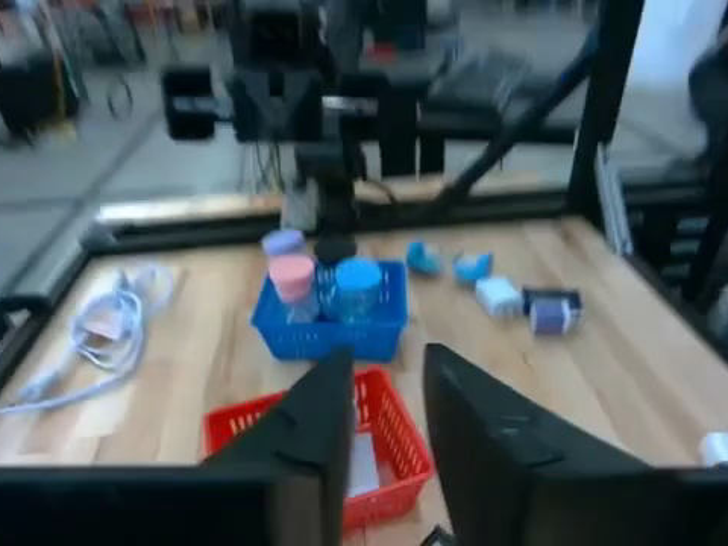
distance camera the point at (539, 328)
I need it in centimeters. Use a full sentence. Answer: The distance from the camera to the point at (539, 328) is 52.3 cm.
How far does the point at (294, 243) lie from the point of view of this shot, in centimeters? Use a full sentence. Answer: The point at (294, 243) lies at roughly 50.5 cm from the camera.
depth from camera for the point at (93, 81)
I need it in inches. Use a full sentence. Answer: The z-distance from the camera to the point at (93, 81) is 199.5 in.
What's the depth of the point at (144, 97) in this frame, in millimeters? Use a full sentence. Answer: In this image, the depth of the point at (144, 97) is roughly 4452 mm.
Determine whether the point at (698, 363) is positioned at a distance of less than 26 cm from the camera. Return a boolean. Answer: false
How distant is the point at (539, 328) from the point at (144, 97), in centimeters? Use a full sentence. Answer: The segment joining the point at (144, 97) and the point at (539, 328) has a length of 480.8 cm.
